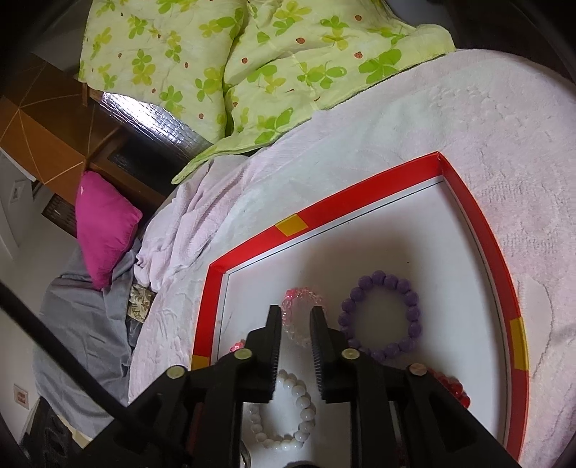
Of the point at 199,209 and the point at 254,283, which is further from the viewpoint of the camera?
the point at 199,209

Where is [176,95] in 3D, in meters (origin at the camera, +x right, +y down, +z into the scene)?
(-0.371, -0.511, 0.505)

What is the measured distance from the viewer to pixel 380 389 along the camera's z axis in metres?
0.059

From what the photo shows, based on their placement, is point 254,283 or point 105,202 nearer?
point 254,283

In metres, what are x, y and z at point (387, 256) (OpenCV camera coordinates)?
(0.065, 0.002, 0.142)

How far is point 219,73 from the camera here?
44.2 cm

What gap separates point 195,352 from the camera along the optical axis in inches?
8.18

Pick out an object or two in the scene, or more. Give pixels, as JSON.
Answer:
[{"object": "pale pink crystal bracelet", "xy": [301, 317]}, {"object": "purple bracelet", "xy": [382, 317]}]

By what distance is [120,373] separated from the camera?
0.483 m

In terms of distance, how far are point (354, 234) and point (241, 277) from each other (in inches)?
5.36

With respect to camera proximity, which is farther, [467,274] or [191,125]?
[191,125]

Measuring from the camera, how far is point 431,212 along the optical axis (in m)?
0.131

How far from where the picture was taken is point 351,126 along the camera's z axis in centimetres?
25.8

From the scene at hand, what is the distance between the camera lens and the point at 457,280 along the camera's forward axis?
0.104 m

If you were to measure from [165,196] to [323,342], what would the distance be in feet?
2.954

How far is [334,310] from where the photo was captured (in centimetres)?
15.2

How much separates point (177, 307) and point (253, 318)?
0.802 ft

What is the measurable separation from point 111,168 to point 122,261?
14.42 inches
